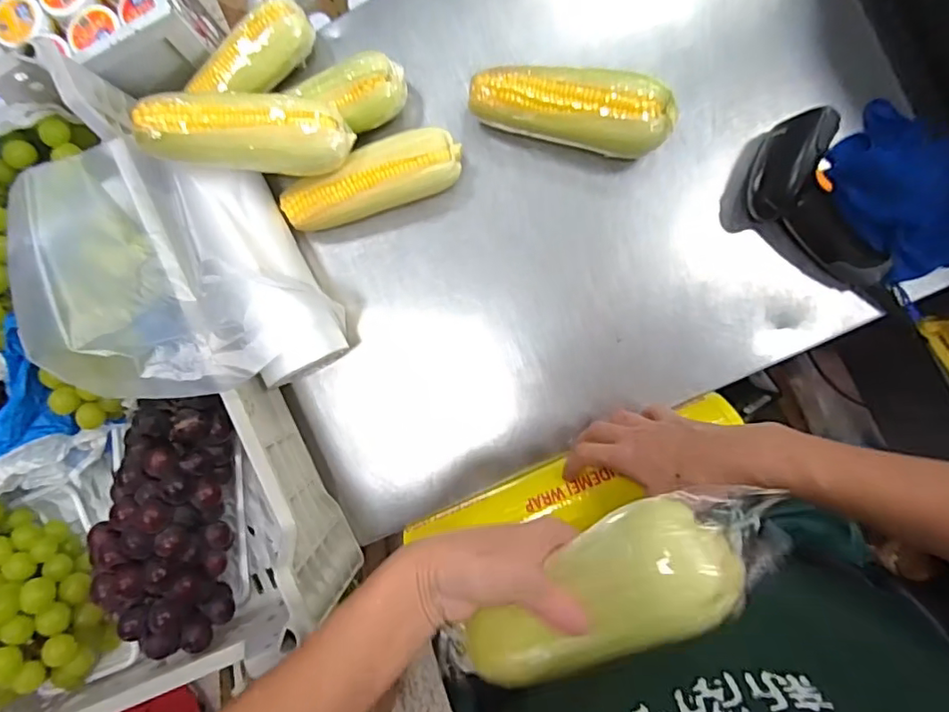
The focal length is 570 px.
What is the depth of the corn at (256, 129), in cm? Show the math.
Edge pixels: (129, 116), (355, 143)
Actual size ≈ 19.8 cm
Size in pixels = √((355 - 129)² + (143 - 116)²) = 228 px
Distance = focal length · actual size / size in pixels = 570 · 19.8 / 228 = 49.5 cm
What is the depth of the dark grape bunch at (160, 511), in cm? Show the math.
Edge pixels: (164, 399), (164, 659)
Actual size ≈ 22.7 cm
Size in pixels = 659 - 399 = 260 px
Distance = focal length · actual size / size in pixels = 570 · 22.7 / 260 = 49.8 cm
